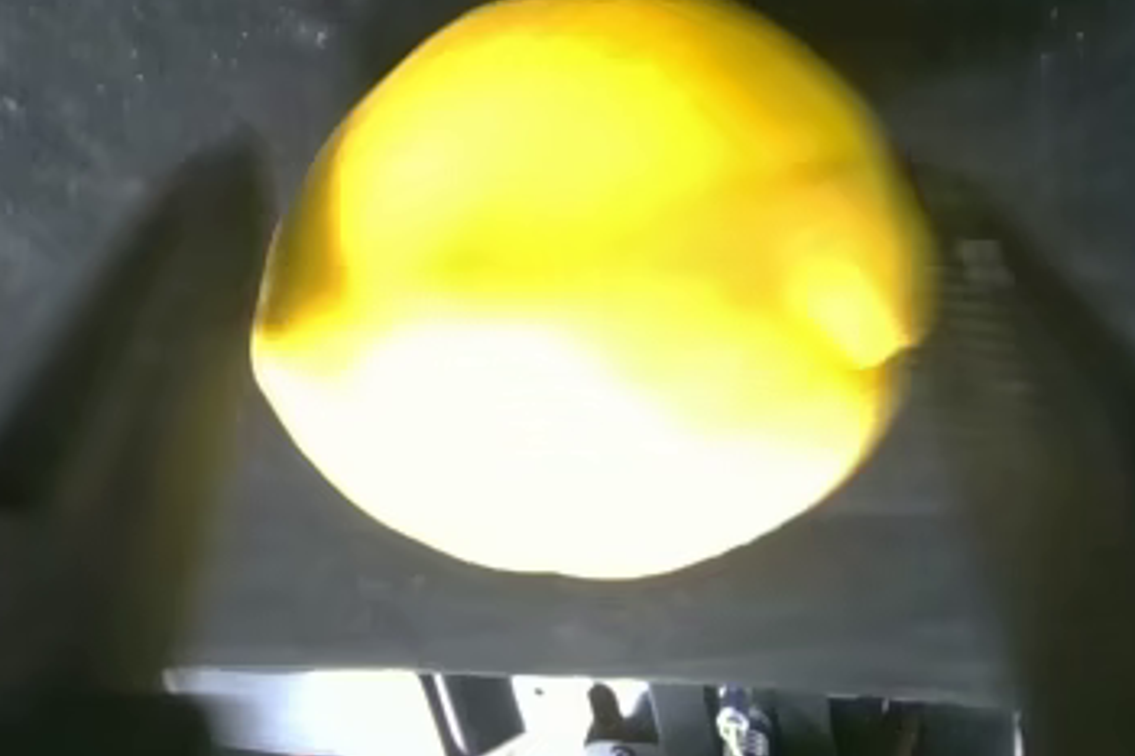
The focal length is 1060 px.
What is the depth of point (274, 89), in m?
0.14
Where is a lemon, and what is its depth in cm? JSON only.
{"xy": [595, 296], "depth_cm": 9.5}
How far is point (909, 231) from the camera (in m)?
0.10
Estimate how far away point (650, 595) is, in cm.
26.8
